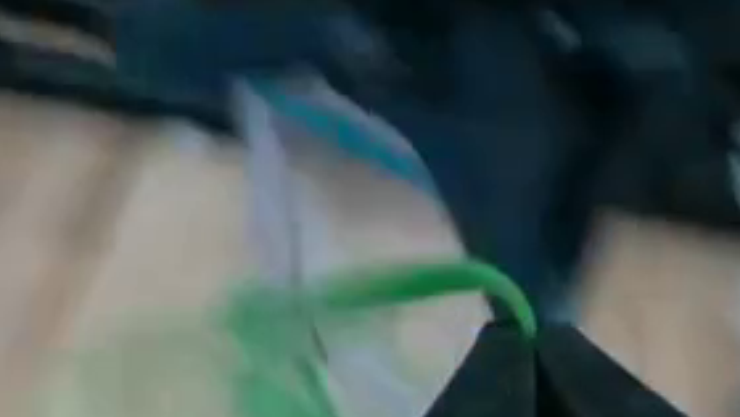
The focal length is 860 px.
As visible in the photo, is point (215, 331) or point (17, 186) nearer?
point (215, 331)

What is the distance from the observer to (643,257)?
0.425 metres

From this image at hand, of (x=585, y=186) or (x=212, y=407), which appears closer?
(x=585, y=186)

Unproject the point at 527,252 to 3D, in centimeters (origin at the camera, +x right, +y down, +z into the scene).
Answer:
(3.6, 1.0, 19.3)

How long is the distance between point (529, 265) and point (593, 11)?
6.4 centimetres

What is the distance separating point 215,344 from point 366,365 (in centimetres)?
6.3

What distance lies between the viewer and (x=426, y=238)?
0.410 meters

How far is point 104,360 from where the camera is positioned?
345 mm

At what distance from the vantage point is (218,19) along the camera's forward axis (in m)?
0.139

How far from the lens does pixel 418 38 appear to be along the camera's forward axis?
170mm

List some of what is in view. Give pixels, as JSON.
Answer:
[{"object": "green band", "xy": [376, 296]}]

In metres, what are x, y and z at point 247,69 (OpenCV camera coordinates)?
(-0.020, -0.023, 0.143)

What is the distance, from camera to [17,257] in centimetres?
37.0

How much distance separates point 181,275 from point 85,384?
0.062 meters

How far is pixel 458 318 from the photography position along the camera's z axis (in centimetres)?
38.3

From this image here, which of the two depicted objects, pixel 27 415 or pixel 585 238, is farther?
pixel 27 415

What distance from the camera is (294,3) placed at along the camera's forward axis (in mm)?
143

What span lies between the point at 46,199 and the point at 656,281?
0.290m
